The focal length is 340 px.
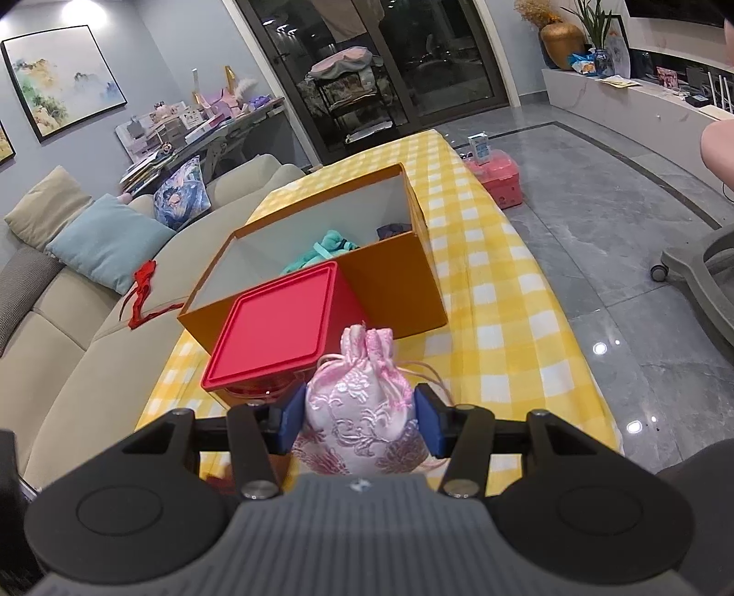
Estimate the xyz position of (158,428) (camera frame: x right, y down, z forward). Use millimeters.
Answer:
(-55, 33, 77)

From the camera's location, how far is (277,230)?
0.522 metres

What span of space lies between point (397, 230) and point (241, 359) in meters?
0.312

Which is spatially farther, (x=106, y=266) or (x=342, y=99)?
(x=342, y=99)

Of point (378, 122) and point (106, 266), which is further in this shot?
point (378, 122)

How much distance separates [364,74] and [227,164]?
116.5 centimetres

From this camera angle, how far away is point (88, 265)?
3.187 feet

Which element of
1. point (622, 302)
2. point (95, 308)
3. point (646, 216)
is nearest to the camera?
point (622, 302)

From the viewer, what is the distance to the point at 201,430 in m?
0.086

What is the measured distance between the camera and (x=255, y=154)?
8.234ft

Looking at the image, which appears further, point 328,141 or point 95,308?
point 328,141

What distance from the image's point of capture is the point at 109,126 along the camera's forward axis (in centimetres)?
140.1

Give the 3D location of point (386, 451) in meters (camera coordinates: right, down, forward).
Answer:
(0.009, 0.052, 0.118)

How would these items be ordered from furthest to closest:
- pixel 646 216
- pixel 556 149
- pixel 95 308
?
pixel 556 149, pixel 95 308, pixel 646 216

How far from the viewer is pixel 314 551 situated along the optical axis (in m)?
0.041

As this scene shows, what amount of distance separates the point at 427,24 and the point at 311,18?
35.20 inches

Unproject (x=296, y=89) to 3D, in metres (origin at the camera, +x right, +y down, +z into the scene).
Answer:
(-0.515, -1.739, 2.297)

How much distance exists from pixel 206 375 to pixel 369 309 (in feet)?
0.547

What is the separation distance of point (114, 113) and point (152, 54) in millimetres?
891

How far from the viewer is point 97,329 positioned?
979 mm

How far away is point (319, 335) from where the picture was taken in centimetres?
23.9

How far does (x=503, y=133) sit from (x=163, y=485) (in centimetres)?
229.4

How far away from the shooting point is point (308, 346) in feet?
0.772
